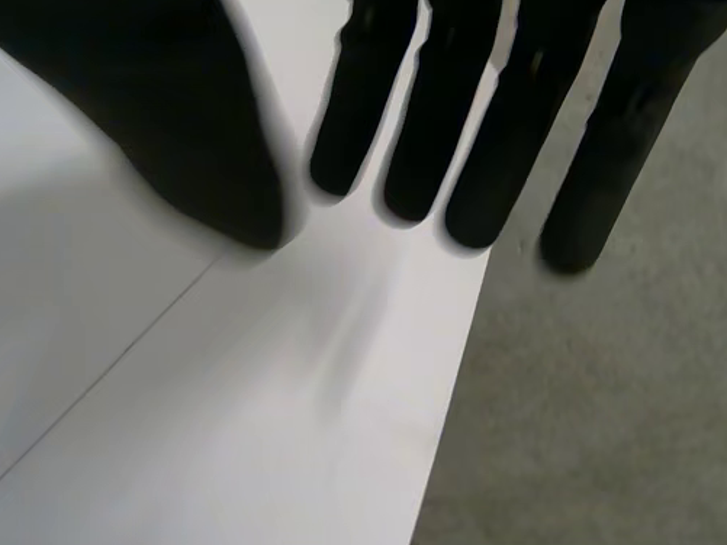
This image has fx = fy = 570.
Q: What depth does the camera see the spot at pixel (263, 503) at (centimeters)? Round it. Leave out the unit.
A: 18
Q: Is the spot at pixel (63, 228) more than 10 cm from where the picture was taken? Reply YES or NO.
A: YES
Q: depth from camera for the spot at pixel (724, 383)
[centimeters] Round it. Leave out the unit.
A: 73
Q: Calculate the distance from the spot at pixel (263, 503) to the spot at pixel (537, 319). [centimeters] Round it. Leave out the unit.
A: 66
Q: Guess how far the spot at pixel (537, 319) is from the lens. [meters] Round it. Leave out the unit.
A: 0.78
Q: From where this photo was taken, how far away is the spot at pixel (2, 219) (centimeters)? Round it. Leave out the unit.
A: 15
